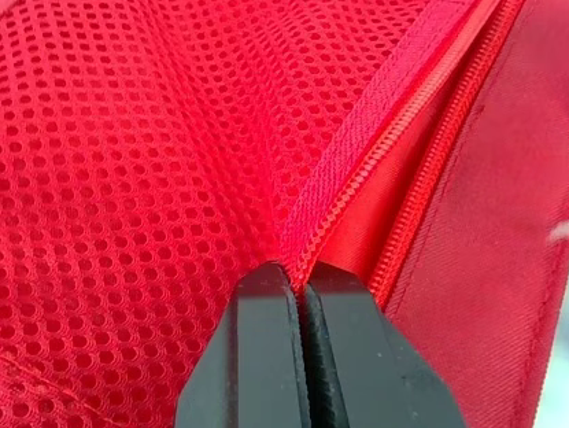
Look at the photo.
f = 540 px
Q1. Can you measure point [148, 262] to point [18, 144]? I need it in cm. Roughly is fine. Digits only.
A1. 4

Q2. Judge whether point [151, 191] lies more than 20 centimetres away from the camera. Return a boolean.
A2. false

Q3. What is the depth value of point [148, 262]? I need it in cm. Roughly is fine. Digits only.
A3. 11

